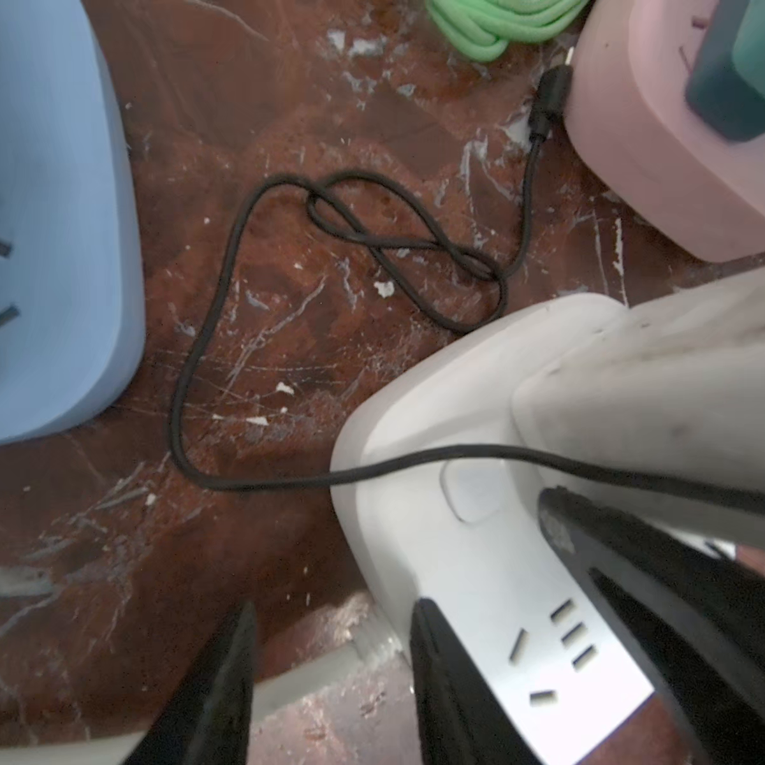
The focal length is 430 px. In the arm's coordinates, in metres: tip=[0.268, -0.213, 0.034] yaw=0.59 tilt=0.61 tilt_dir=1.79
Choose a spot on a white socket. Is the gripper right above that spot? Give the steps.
White socket: pixel (471, 575)
Where the gripper would land: (304, 584)
Error right in the picture ≈ 0.034 m
Error up in the picture ≈ 0.009 m
Picture right, in the arm's axes = (cos(yaw), sin(yaw)) = (cos(0.59), sin(0.59)) = (0.831, 0.556)
Picture up, in the arm's axes = (-sin(yaw), cos(yaw)) = (-0.556, 0.831)
Move = error right × picture right + error up × picture up = 0.034 × (0.831, 0.556) + 0.009 × (-0.556, 0.831) = (0.023, 0.026) m
New position = tip + move = (0.268, -0.213) + (0.023, 0.026) = (0.291, -0.187) m
Length of the move = √(0.023² + 0.026²) = 0.035 m
Lined up (within 0.02 m)? 0.035 ≥ 0.02, so no
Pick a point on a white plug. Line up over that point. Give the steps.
White plug: pixel (716, 409)
Where the gripper would land: (304, 584)
Error right in the picture ≈ 0.043 m
Error up in the picture ≈ 0.044 m
Picture right, in the arm's axes = (cos(yaw), sin(yaw)) = (cos(0.59), sin(0.59)) = (0.831, 0.556)
Picture up, in the arm's axes = (-sin(yaw), cos(yaw)) = (-0.556, 0.831)
Move = error right × picture right + error up × picture up = 0.043 × (0.831, 0.556) + 0.044 × (-0.556, 0.831) = (0.011, 0.060) m
New position = tip + move = (0.268, -0.213) + (0.011, 0.060) = (0.279, -0.153) m
Length of the move = √(0.011² + 0.060²) = 0.061 m
Lined up already (within 0.02 m)? 0.061 ≥ 0.02, so no
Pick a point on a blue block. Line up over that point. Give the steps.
Blue block: pixel (69, 266)
Where the gripper would land: (304, 584)
Error right in the picture ≈ -0.053 m
Error up in the picture ≈ 0.070 m
Picture right, in the arm's axes = (cos(yaw), sin(yaw)) = (cos(0.59), sin(0.59)) = (0.831, 0.556)
Picture up, in the arm's axes = (-sin(yaw), cos(yaw)) = (-0.556, 0.831)
Move = error right × picture right + error up × picture up = -0.053 × (0.831, 0.556) + 0.070 × (-0.556, 0.831) = (-0.083, 0.029) m
New position = tip + move = (0.268, -0.213) + (-0.083, 0.029) = (0.185, -0.184) m
Length of the move = √((-0.083)² + 0.029²) = 0.088 m
Lined up already (within 0.02 m)? 0.088 ≥ 0.02, so no
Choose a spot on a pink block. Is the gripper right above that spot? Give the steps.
Pink block: pixel (684, 167)
Where the gripper would land: (304, 584)
Error right in the picture ≈ 0.112 m
Error up in the picture ≈ 0.115 m
Picture right, in the arm's axes = (cos(yaw), sin(yaw)) = (cos(0.59), sin(0.59)) = (0.831, 0.556)
Picture up, in the arm's axes = (-sin(yaw), cos(yaw)) = (-0.556, 0.831)
Move = error right × picture right + error up × picture up = 0.112 × (0.831, 0.556) + 0.115 × (-0.556, 0.831) = (0.029, 0.158) m
New position = tip + move = (0.268, -0.213) + (0.029, 0.158) = (0.297, -0.055) m
Length of the move = √(0.029² + 0.158²) = 0.161 m
Lined up (within 0.02 m)? 0.161 ≥ 0.02, so no
